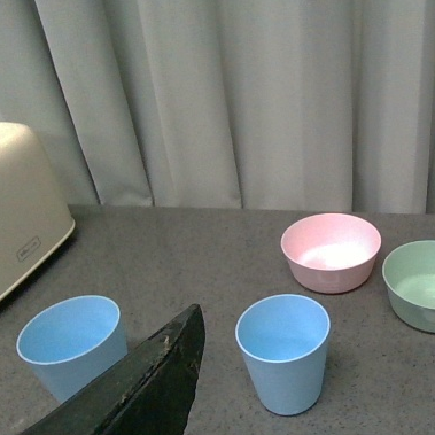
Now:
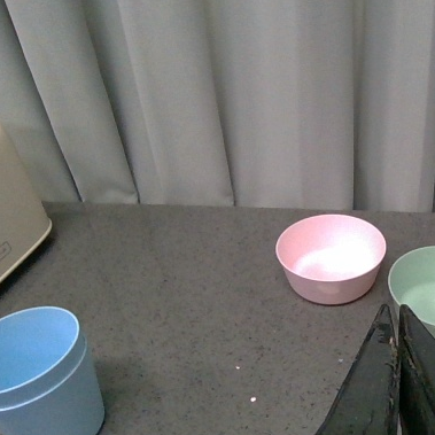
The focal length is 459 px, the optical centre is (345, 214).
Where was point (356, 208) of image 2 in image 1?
[355, 210]
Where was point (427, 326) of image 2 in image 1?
[415, 308]
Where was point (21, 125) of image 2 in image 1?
[49, 133]
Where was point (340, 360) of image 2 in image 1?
[338, 341]
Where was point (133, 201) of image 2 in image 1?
[148, 203]
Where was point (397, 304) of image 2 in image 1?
[391, 291]
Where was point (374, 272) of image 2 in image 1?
[370, 264]
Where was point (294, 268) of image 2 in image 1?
[298, 259]
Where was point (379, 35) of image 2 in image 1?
[375, 50]
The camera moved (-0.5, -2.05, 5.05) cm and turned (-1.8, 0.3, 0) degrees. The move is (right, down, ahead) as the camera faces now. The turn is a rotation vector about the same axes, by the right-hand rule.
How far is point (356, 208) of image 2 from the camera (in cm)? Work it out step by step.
Same point in image 1: (355, 210)
Lens distortion: small
Corrected for the turn = (355, 210) rotated by (1.8, -0.3, 0) degrees = (353, 196)
Disparity in y = 196 − 208 = -12 px
Pixels from centre = 196 − 214 = -18 px
Depth = (focal length × move down − pixels from centre × move ahead) / disparity = (459 × (-2.05) − (-18) × 5.05) / (-12) = (-940.95 − (-90.9)) / (-12) = -850.05 / (-12) = 70.8 cm
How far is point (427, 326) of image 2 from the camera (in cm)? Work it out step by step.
Same point in image 1: (415, 308)
Lens distortion: small
Corrected for the turn = (415, 308) rotated by (1.8, -0.3, 0) degrees = (412, 293)
Disparity in y = 293 − 326 = -33 px
Pixels from centre = 293 − 214 = 79 px
Depth = (focal length × move down − pixels from centre × move ahead) / disparity = (459 × (-2.05) − 79 × 5.05) / (-33) = (-940.95 − 398.95) / (-33) = -1339.9 / (-33) = 40.6 cm
